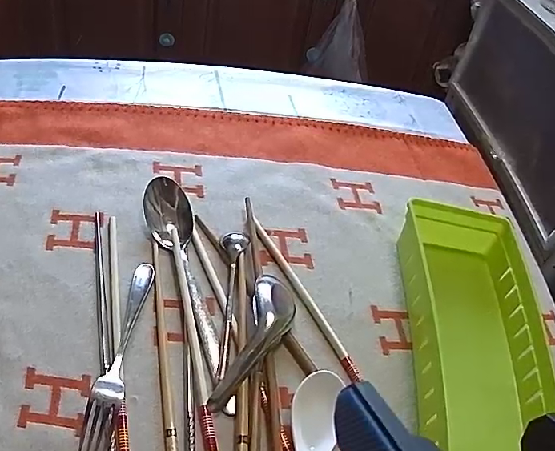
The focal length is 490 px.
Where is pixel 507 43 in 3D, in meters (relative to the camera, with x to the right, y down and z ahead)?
(0.561, -0.411, 1.013)

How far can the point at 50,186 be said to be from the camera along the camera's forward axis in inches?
16.06

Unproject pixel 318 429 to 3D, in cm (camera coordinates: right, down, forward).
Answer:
(3.3, 13.5, 31.2)

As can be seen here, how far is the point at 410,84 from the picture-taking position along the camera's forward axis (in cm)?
129.3

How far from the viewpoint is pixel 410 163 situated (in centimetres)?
54.6

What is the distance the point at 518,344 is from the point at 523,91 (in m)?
0.775

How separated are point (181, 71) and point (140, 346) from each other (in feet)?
1.235

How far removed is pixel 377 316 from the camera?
39.5 cm

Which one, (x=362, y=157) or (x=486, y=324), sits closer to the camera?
(x=486, y=324)

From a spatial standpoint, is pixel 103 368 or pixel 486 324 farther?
pixel 486 324

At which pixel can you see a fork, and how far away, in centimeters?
(113, 368), 30.7 centimeters

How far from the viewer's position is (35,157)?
42.7 cm

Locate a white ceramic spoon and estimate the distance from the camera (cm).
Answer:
[312,442], 30.5 cm

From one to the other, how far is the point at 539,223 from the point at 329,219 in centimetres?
66.4

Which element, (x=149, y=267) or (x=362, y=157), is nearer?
(x=149, y=267)

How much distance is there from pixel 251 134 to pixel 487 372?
0.328 meters

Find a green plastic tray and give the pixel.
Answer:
[479, 344]

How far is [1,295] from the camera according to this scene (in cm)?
32.4

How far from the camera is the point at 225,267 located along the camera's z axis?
393 mm

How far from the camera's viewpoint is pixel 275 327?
0.339m
